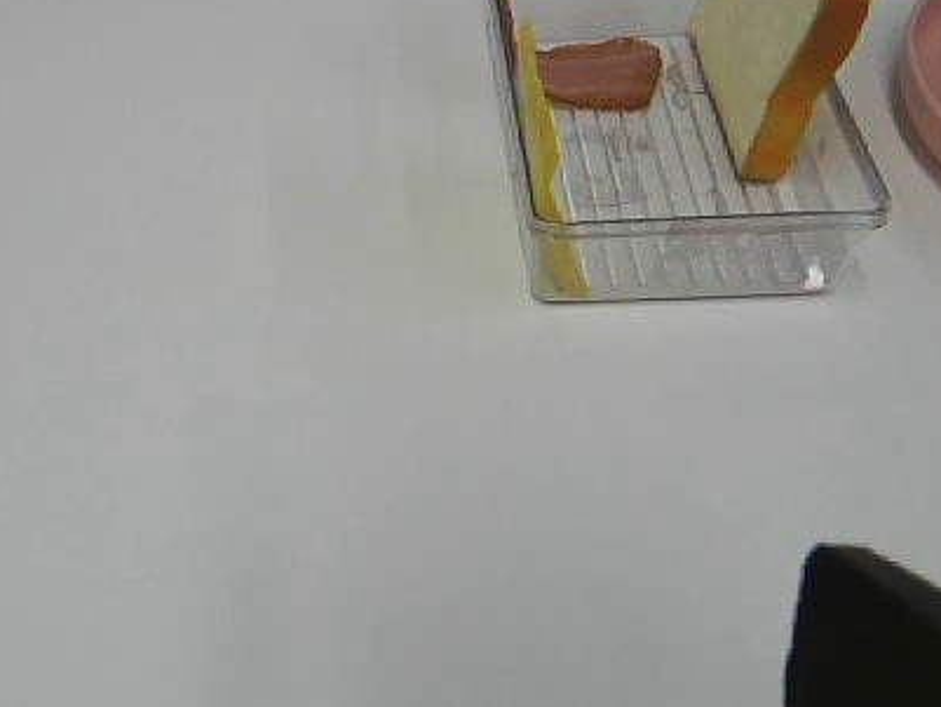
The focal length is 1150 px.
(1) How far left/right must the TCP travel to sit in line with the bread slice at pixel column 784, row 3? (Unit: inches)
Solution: Just about 7.6 in right.
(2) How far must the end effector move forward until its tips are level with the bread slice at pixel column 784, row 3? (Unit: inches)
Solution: Roughly 15.1 in ahead of the tips.
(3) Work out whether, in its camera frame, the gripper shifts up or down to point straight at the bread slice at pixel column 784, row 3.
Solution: Up.
